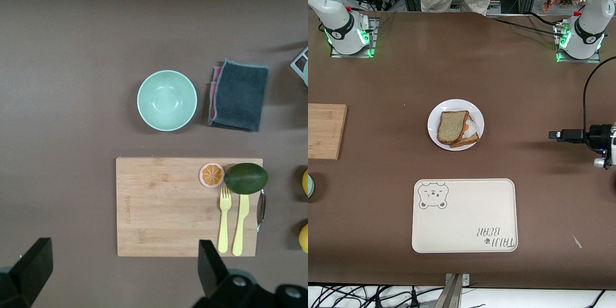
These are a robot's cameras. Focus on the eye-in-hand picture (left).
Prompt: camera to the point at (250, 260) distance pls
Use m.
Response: 0.614

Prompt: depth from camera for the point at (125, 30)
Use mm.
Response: 532

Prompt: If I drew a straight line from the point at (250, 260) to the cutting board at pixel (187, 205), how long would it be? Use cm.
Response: 21.6

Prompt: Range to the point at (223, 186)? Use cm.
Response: 57.0

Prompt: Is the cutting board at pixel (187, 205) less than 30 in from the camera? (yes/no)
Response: yes

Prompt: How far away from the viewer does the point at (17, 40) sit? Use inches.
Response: 20.8

